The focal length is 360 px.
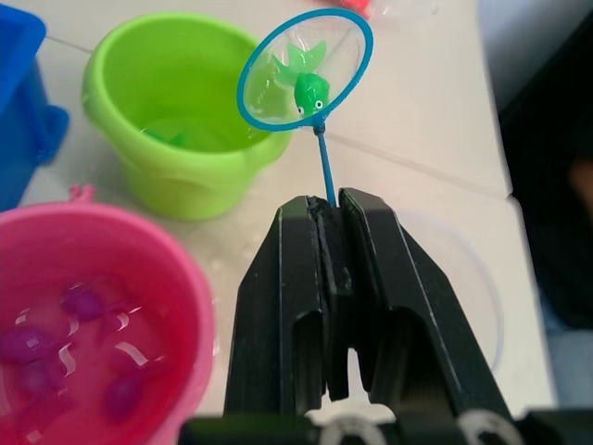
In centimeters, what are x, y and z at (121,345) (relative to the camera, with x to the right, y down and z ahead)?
(-9.7, 7.0, 19.9)

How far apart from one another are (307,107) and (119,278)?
13.5 cm

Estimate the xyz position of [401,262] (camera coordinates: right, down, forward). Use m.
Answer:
(0.018, 0.008, 0.063)

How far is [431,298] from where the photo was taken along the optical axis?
60mm

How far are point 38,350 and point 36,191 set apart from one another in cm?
10.5

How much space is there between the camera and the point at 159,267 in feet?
0.552

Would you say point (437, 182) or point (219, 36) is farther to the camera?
point (437, 182)

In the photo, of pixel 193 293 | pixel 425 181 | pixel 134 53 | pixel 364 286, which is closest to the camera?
pixel 364 286

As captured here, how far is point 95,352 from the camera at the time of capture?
0.194m

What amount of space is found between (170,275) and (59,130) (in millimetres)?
162

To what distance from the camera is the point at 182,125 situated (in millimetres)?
269

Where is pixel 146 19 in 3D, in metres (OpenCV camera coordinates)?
(-0.084, -0.112, 0.200)

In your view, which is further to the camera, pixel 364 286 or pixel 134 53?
pixel 134 53

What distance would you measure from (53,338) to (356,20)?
0.226 m

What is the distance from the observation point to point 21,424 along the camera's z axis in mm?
171

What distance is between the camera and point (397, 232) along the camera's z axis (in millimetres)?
69

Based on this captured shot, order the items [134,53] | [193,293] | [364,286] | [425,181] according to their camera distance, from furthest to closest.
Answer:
[425,181] > [134,53] > [193,293] > [364,286]

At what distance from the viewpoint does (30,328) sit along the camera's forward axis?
0.186m

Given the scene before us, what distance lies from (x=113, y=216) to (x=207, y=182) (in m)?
0.050

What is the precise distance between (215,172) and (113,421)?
0.450 ft

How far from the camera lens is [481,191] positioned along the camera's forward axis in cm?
38.3

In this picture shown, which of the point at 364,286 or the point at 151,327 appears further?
the point at 151,327

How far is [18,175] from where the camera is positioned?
218 millimetres
